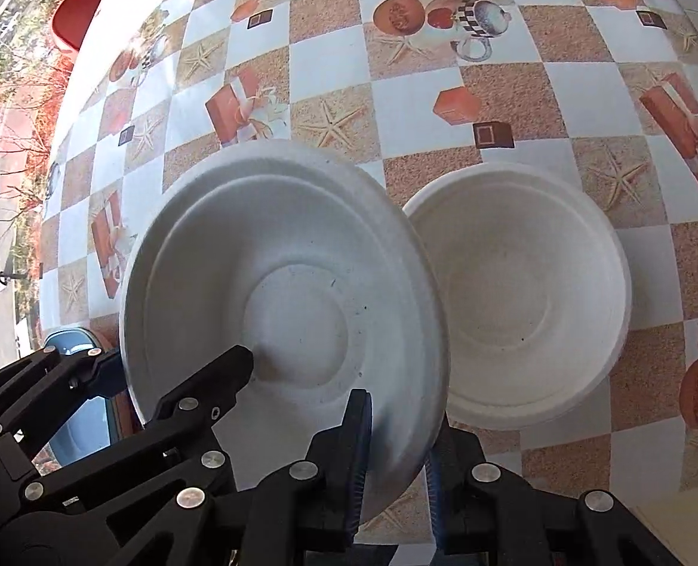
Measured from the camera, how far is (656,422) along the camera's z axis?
0.170 metres

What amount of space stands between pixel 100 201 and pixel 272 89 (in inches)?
8.50

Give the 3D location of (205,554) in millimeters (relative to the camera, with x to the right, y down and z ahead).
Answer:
(-30, 52, 54)

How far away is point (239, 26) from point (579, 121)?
31.5 centimetres

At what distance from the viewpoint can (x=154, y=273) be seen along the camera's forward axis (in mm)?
142

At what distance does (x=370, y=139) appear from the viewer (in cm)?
24.1

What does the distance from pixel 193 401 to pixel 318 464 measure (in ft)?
0.179

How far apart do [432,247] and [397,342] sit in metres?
0.086

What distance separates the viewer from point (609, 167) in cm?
19.3

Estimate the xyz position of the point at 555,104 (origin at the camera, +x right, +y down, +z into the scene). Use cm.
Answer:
(13.9, -12.8, 20.6)

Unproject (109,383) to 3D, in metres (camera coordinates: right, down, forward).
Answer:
(-0.101, 0.039, 0.125)

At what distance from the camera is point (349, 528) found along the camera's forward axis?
62 mm

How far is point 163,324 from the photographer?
14.8cm

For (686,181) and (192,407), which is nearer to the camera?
(192,407)

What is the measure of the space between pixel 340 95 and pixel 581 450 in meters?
0.302

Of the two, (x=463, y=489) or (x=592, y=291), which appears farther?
(x=592, y=291)

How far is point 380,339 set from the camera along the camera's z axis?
13.7cm

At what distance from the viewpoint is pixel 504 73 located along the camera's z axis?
217 mm

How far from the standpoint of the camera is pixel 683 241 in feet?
0.564

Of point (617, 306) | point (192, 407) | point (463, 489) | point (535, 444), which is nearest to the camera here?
point (463, 489)

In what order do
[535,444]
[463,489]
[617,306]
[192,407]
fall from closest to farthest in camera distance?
[463,489]
[192,407]
[617,306]
[535,444]

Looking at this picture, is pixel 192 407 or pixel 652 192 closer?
pixel 192 407

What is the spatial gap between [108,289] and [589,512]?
1.256 feet
